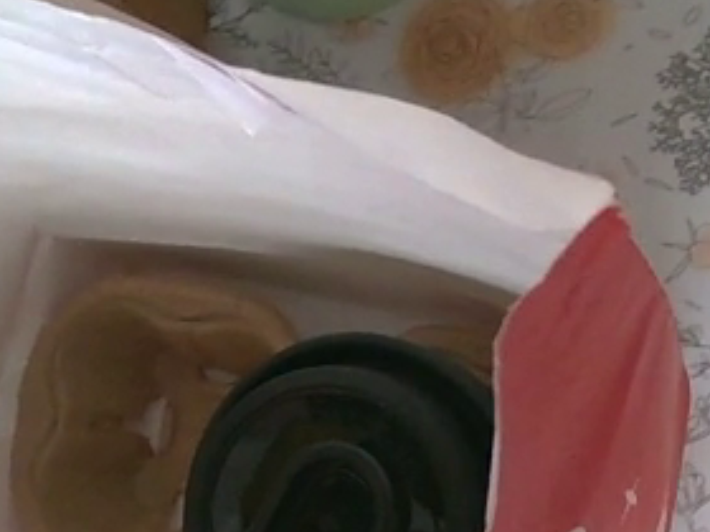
1. Tell me: the takeout coffee at (325,523) or point (508,59), which is nearer the camera?
takeout coffee at (325,523)
2. What depth does the camera see the brown cardboard carrier at (112,409) at (cm)? Leave out the unit.
33.1
3. Give the depth of point (249,429) relative to the camera. [cm] Leave out the unit.
22.9
4. Which sits further from the lens, point (267,454) or point (516,24)?
point (516,24)
